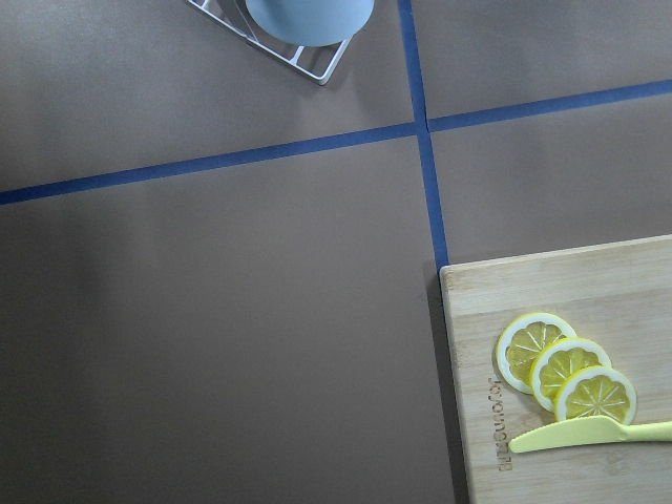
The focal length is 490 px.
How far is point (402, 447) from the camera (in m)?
0.383
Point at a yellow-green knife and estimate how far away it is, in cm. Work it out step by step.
Pixel: (588, 433)
Endpoints: (588, 417), (590, 445)
Span in the image = √((590 − 588)² + (445 − 417)²) = 28 px
Real span ≈ 2.1 cm
Depth = focal length × real span / span in the image = 490 × 2.1 / 28 = 36.8 cm
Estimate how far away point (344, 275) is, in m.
0.382
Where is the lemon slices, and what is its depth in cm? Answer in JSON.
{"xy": [566, 368], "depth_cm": 35.0}
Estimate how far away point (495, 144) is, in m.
0.371
